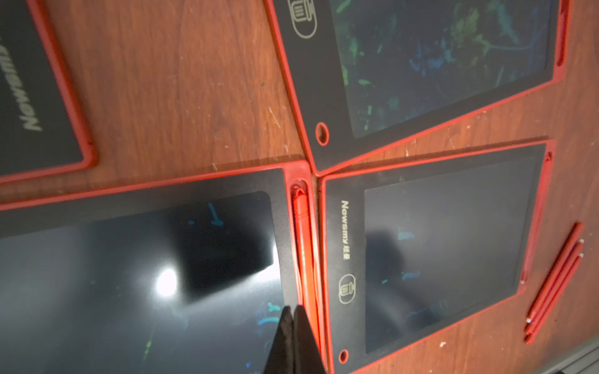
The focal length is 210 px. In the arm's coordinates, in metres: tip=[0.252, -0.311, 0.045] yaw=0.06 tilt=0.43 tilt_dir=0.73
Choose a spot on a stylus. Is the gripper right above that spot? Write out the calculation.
Stylus: at (303, 246)
Going straight down, the gripper lands at: (280, 277)
Offset right in the image: about 0.013 m
Offset up in the image: about 0.016 m
Image right, in the arm's axes = (cos(yaw), sin(yaw)) = (cos(0.06), sin(0.06)) = (0.998, 0.060)
Image up, in the arm's axes = (-sin(yaw), cos(yaw)) = (-0.060, 0.998)
Move = offset right * image right + offset up * image up = 0.013 * (0.998, 0.060) + 0.016 * (-0.060, 0.998) = (0.012, 0.017) m
Goal = tip + move = (0.252, -0.311) + (0.012, 0.017) = (0.264, -0.294) m
Distance to move = sqrt(0.012^2 + 0.017^2) = 0.021 m
Lined up (within 0.02 m)? 0.021 >= 0.02, so no
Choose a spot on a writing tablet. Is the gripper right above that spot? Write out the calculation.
Writing tablet: at (97, 291)
Going straight down, the gripper lands at: (280, 277)
Offset right in the image: about -0.083 m
Offset up in the image: about 0.010 m, after correcting for the viewing angle (in raw pixels, the point is below the landing spot)
Image right, in the arm's axes = (cos(yaw), sin(yaw)) = (cos(0.06), sin(0.06)) = (0.998, 0.060)
Image up, in the arm's axes = (-sin(yaw), cos(yaw)) = (-0.060, 0.998)
Move = offset right * image right + offset up * image up = -0.083 * (0.998, 0.060) + 0.010 * (-0.060, 0.998) = (-0.083, 0.005) m
Goal = tip + move = (0.252, -0.311) + (-0.083, 0.005) = (0.169, -0.306) m
Distance to move = sqrt((-0.083)^2 + 0.005^2) = 0.083 m
Lined up (within 0.02 m)? 0.083 >= 0.02, so no
